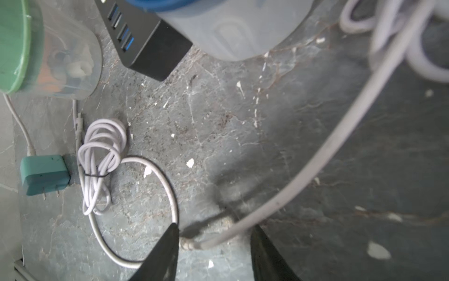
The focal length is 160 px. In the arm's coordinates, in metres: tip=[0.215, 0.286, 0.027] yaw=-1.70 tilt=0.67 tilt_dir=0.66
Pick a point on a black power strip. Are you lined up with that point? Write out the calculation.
Black power strip: at (152, 47)
Going straight down, the gripper lands at: (228, 219)
Error right in the picture ≈ -0.040 m
Error up in the picture ≈ 0.107 m
Picture right, in the arm's axes = (cos(yaw), sin(yaw)) = (cos(-1.70), sin(-1.70)) = (-0.129, -0.992)
Picture up, in the arm's axes = (-sin(yaw), cos(yaw)) = (0.992, -0.129)
Move = error right * picture right + error up * picture up = -0.040 * (-0.129, -0.992) + 0.107 * (0.992, -0.129) = (0.111, 0.026) m
Target = tip + move = (0.215, 0.286) + (0.111, 0.026) = (0.326, 0.312) m
Distance to move = sqrt(0.111^2 + 0.026^2) = 0.114 m
Lined up (within 0.02 m)? 0.114 >= 0.02, so no
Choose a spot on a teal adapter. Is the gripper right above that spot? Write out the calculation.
Teal adapter: at (44, 173)
Going straight down, the gripper lands at: (228, 219)
Error right in the picture ≈ -0.253 m
Error up in the picture ≈ 0.009 m
Picture right, in the arm's axes = (cos(yaw), sin(yaw)) = (cos(-1.70), sin(-1.70)) = (-0.129, -0.992)
Picture up, in the arm's axes = (-sin(yaw), cos(yaw)) = (0.992, -0.129)
Move = error right * picture right + error up * picture up = -0.253 * (-0.129, -0.992) + 0.009 * (0.992, -0.129) = (0.042, 0.250) m
Target = tip + move = (0.215, 0.286) + (0.042, 0.250) = (0.257, 0.536) m
Distance to move = sqrt(0.042^2 + 0.250^2) = 0.254 m
Lined up (within 0.02 m)? 0.254 >= 0.02, so no
